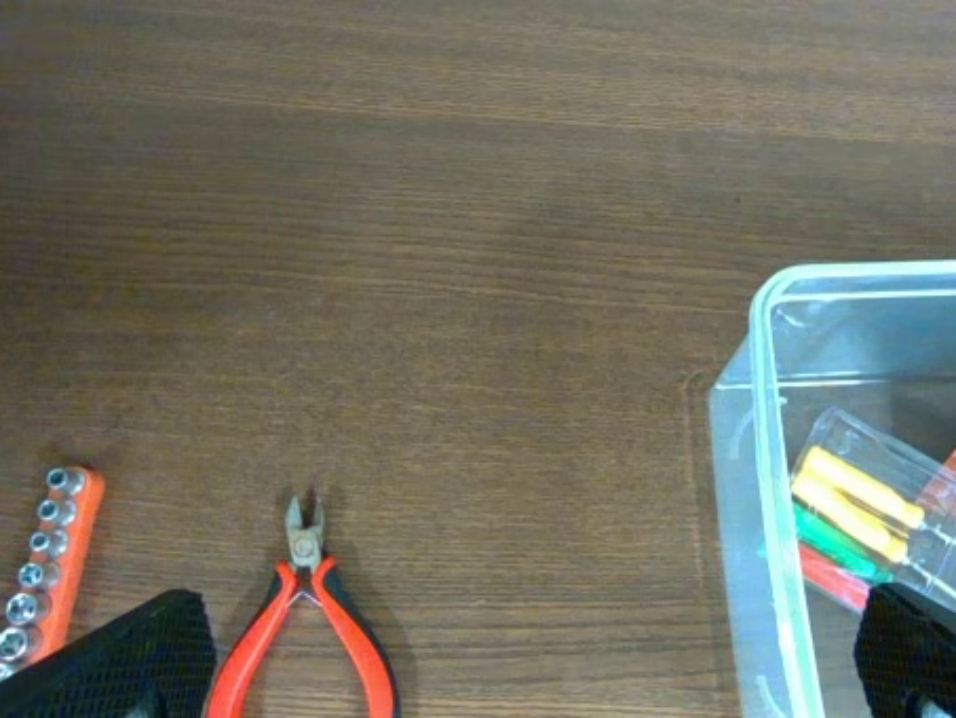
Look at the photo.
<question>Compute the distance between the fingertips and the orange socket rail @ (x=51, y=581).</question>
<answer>About 10.7 inches</answer>
